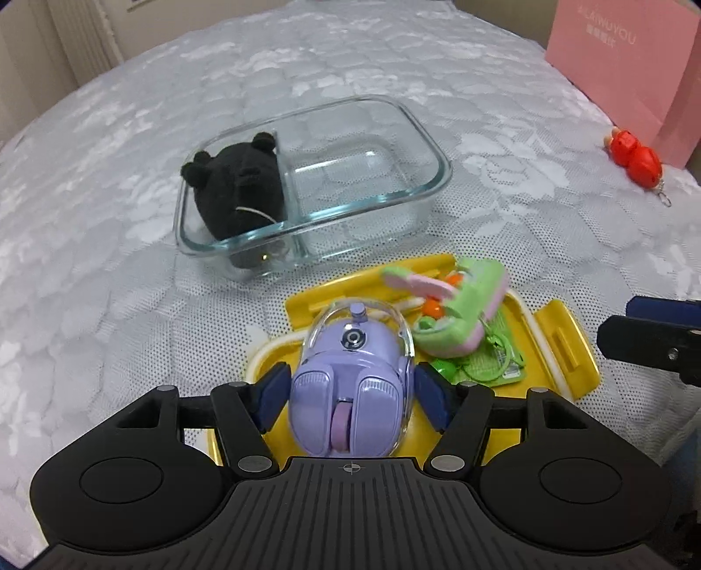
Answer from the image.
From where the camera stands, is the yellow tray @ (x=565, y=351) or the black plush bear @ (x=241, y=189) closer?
The yellow tray

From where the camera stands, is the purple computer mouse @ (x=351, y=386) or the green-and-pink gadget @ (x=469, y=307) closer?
The purple computer mouse

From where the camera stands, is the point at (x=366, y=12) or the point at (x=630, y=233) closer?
The point at (x=630, y=233)

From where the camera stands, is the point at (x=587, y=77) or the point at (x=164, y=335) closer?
The point at (x=164, y=335)

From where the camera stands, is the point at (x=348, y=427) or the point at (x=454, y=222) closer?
The point at (x=348, y=427)

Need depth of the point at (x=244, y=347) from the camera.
Roughly 0.205 m

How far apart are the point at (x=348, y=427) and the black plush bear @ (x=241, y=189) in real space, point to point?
Roughly 0.160 m

